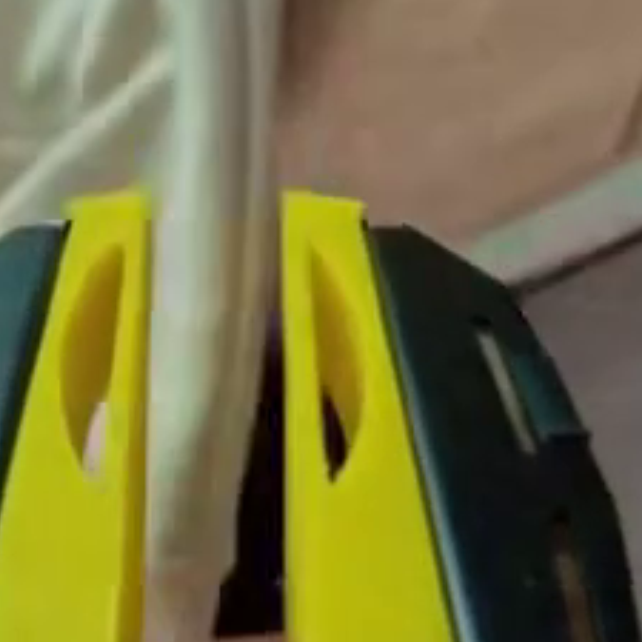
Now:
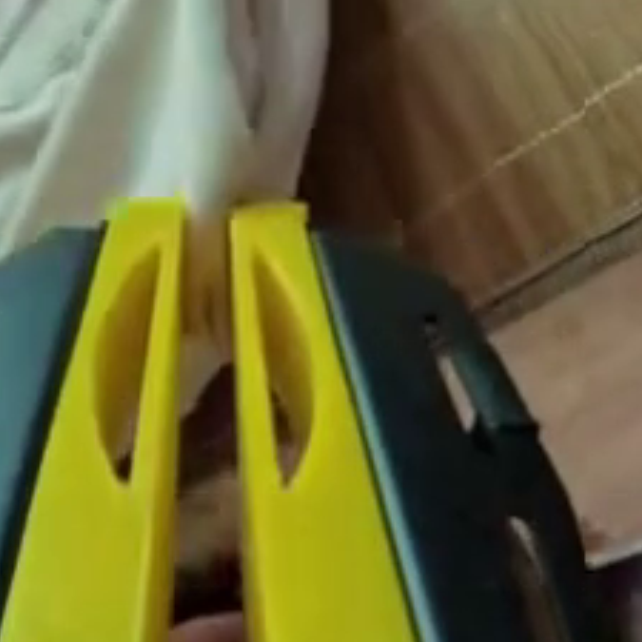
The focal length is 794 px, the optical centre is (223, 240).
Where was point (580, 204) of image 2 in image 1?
out of view
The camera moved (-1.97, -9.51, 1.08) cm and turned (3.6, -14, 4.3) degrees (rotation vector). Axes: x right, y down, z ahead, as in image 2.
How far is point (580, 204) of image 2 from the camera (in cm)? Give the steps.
In image 1: out of view, so can't triangulate
Depth by eye ~ 20.9 cm
